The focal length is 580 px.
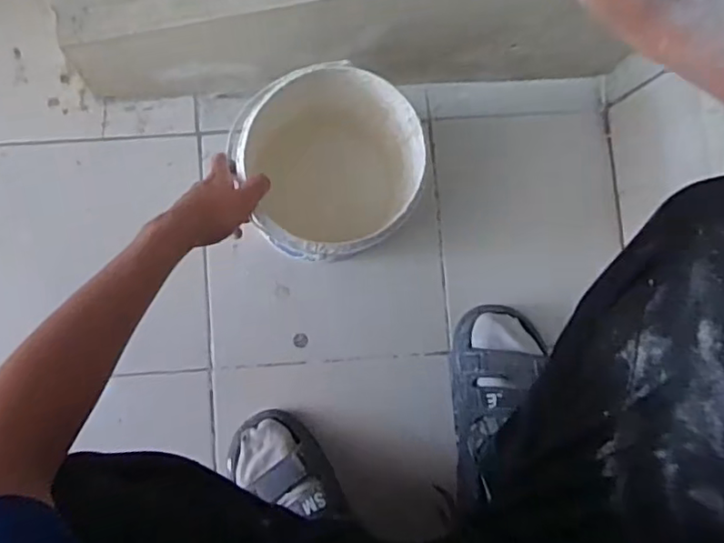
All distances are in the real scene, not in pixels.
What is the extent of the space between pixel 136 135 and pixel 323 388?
1.324ft

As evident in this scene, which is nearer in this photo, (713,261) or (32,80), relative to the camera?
(713,261)

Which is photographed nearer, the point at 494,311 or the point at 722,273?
the point at 722,273

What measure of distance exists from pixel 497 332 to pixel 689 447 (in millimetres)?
360

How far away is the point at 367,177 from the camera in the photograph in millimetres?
749

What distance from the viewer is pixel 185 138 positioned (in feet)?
2.434

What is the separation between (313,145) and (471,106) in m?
0.232

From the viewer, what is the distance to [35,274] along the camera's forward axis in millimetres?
705

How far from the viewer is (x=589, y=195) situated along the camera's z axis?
0.820m

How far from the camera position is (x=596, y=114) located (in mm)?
812

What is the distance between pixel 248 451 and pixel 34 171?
445mm

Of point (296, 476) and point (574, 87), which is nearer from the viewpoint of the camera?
point (296, 476)

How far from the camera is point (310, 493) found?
0.661 meters

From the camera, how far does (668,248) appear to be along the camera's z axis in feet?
1.169

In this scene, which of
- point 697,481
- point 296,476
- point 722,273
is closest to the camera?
point 722,273

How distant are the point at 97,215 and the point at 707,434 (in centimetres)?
66.9

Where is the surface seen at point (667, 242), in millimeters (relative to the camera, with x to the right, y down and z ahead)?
(172, -17, 360)

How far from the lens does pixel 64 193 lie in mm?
710

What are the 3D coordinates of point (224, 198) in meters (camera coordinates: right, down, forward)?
(-0.120, -0.063, 0.490)

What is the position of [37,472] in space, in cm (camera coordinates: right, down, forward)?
(-17.2, 10.7, 29.3)

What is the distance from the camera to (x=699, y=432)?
0.363 metres

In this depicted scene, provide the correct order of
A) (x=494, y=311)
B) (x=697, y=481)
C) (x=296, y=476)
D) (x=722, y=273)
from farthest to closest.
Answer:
(x=494, y=311) > (x=296, y=476) > (x=697, y=481) > (x=722, y=273)

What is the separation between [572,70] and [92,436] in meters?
0.713
